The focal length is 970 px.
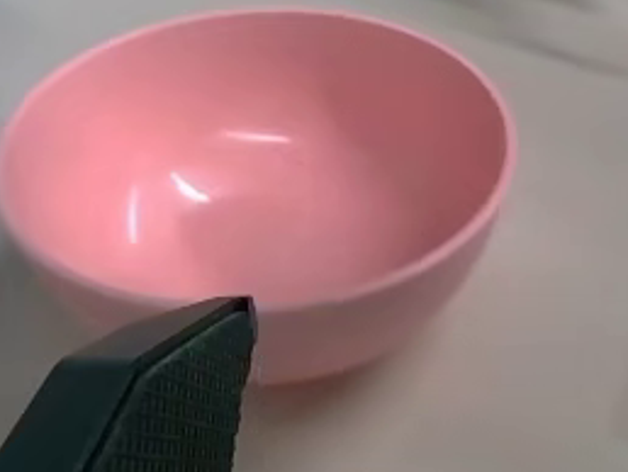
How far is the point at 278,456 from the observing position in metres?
0.23

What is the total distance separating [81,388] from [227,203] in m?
0.22

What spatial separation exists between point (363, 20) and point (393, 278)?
0.11 metres

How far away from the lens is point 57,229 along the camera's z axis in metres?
0.27

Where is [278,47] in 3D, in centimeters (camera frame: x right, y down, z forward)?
(-1.0, -6.0, 31.4)

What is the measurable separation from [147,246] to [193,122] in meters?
0.05

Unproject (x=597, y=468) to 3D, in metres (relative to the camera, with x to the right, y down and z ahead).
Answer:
(0.069, 0.057, 0.225)

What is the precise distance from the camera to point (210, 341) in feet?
0.30

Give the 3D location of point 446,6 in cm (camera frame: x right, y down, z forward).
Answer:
(5.6, -9.7, 40.0)

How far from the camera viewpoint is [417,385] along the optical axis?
0.25 m

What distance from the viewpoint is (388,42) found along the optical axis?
30.0 centimetres

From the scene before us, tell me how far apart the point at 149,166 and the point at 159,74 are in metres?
0.03

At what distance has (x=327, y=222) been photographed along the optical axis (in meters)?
0.29

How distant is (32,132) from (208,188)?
0.05 meters

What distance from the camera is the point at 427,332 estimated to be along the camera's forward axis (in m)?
0.26

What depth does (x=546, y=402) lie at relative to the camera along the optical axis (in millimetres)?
241

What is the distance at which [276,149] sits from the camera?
314mm

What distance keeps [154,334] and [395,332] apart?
0.498 feet
